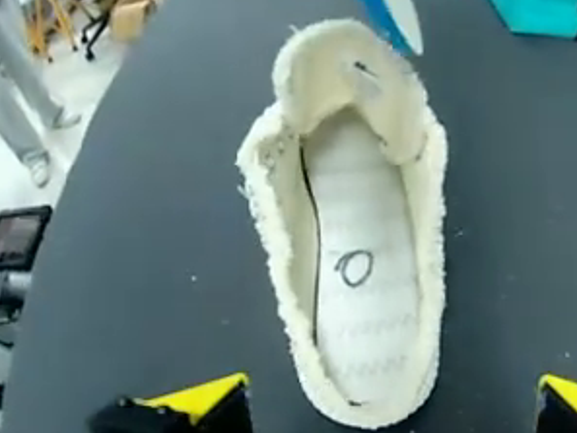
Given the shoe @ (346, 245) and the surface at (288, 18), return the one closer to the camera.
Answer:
shoe @ (346, 245)
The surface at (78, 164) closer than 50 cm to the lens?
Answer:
Yes
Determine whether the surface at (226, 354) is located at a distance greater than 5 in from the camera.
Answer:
Yes
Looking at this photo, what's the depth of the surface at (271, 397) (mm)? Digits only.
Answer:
220
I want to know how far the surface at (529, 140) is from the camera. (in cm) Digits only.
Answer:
28.4
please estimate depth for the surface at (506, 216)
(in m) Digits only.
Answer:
0.250
